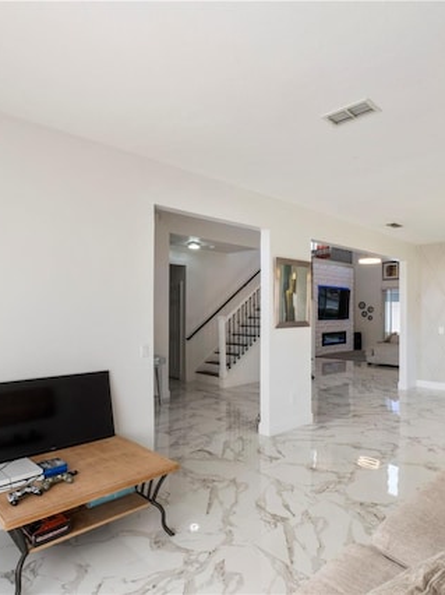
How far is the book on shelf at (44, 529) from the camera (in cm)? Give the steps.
Edges: (25, 537), (71, 521)
Physical size ~ 26.9 cm
Size in the image = sqrt((71 - 25)**2 + (537 - 521)**2) = 49 px
Focal length ~ 390 px
Distance = focal length * physical size / size in the image = 390 * 26.9 / 49 = 214.1 cm
